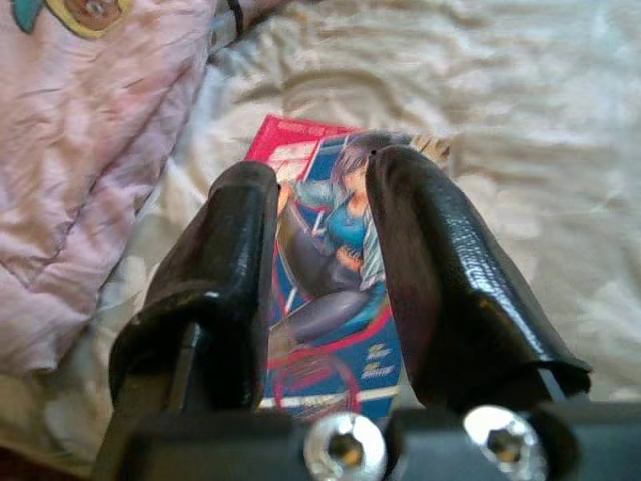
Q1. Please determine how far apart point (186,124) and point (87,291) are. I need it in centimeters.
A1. Around 15.0 cm, point to point.

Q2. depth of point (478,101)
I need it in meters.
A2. Looks like 0.332 m.

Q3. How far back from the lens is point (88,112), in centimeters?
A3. I'd say 27.5 cm.

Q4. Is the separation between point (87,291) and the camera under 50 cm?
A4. yes

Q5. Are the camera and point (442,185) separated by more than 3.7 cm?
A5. yes

